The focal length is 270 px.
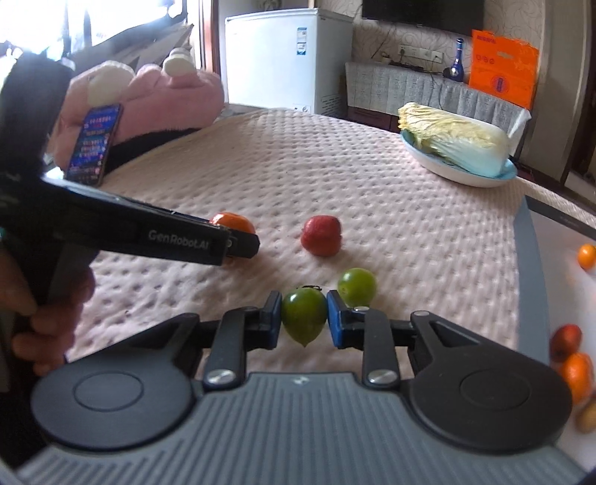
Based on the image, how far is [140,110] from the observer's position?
1.238 ft

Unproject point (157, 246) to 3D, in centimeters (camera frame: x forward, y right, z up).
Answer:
(10.8, -6.3, -0.7)

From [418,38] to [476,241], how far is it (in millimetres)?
2025

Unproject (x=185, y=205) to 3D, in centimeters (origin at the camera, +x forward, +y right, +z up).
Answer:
(28.9, -13.0, 2.7)

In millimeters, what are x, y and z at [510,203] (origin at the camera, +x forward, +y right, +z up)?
(309, 295, 37)

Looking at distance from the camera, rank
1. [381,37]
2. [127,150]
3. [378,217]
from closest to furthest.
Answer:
[378,217] → [127,150] → [381,37]

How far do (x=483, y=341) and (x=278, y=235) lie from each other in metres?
0.205

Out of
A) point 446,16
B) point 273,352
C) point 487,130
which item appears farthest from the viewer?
point 446,16

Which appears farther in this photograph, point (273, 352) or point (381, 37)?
point (381, 37)

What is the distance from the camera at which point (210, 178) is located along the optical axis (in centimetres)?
33.4

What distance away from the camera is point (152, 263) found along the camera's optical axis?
0.712 feet

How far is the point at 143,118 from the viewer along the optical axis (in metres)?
0.380

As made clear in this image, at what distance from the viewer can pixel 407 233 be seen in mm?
257

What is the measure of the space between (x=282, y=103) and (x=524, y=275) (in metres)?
1.904

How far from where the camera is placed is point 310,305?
125 millimetres

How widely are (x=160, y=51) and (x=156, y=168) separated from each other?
3.174 feet

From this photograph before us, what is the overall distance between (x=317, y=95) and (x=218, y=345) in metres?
1.846

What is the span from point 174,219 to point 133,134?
380mm

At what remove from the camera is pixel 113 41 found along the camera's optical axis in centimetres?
74.2

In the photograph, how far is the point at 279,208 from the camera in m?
0.285

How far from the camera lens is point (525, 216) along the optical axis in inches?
8.85

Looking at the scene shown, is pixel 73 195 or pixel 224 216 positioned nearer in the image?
pixel 73 195

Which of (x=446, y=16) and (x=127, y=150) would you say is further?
(x=446, y=16)
